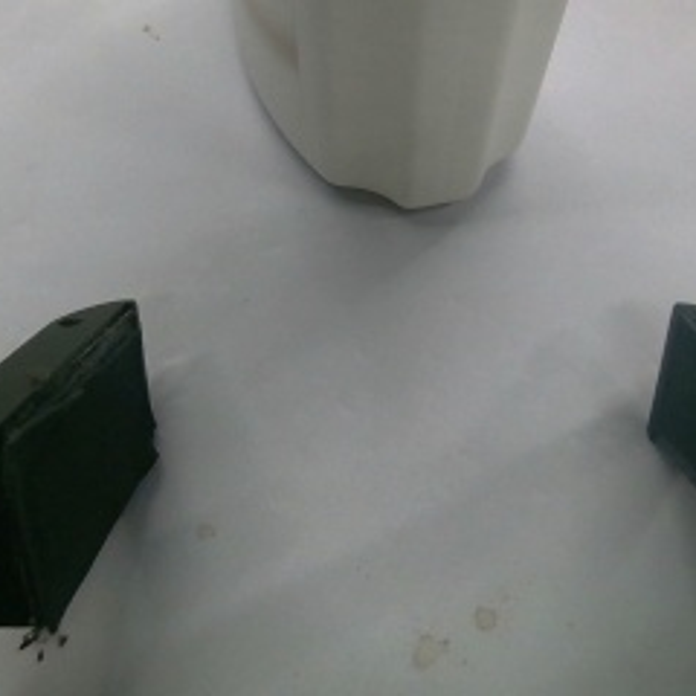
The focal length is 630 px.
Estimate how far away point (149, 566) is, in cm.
9.6
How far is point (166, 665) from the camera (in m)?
0.090
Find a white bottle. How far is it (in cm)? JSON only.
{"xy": [398, 79], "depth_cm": 9.7}
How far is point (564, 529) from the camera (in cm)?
9.9
